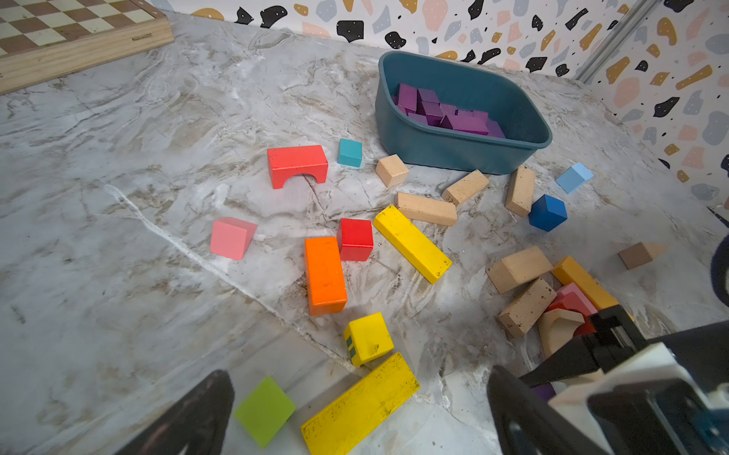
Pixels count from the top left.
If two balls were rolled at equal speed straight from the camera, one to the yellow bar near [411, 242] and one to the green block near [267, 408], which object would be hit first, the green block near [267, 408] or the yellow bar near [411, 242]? The green block.
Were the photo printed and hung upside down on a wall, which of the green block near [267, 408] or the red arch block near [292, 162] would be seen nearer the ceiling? The green block.
